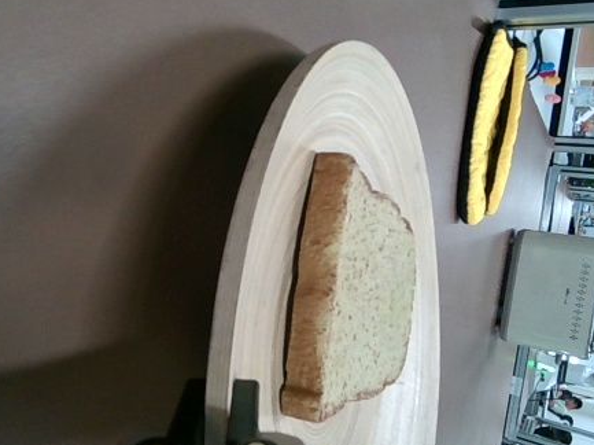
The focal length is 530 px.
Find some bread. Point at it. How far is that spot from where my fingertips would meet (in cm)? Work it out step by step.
Where the fingertips would meet: pixel (219, 431), depth ≈ 16.4 cm
Bread: pixel (347, 344), depth ≈ 22.3 cm
Forward = object depth − fingertip depth = 22.3 − 16.4 = 5.9 cm
Right of the fingertips ≈ 5.0 cm
Down from the fingertips ≈ -1.4 cm
Total distance = √(forward² + right² + down²) = √(5.9² + 5.0² + (-1.4)²) = 7.9 cm
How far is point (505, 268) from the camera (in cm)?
114.6
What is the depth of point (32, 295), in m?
0.16
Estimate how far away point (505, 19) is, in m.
0.63
